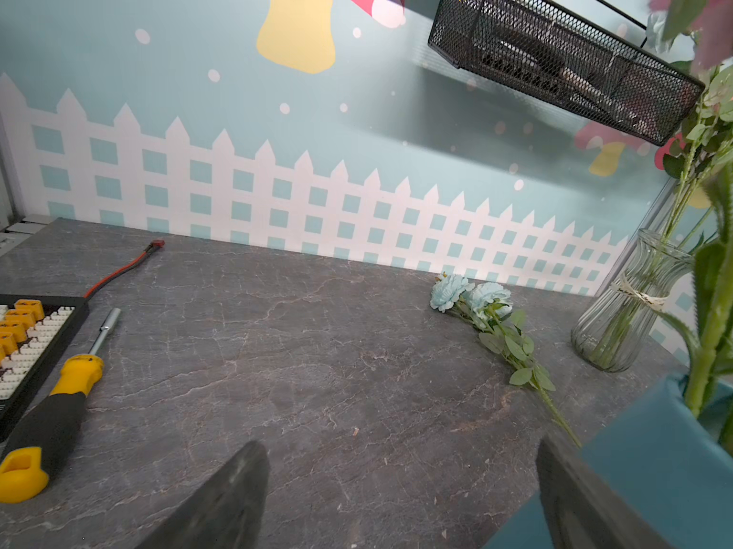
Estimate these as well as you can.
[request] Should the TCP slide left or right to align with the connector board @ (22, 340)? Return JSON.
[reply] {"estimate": "left"}
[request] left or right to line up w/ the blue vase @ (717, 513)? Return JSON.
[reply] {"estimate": "right"}
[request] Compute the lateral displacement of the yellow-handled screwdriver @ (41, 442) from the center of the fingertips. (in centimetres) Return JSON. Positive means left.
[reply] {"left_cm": 23.8}
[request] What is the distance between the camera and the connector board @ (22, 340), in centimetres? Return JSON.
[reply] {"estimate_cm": 27.7}
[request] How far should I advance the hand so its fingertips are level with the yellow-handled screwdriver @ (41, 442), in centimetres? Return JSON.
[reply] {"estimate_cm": 8.1}
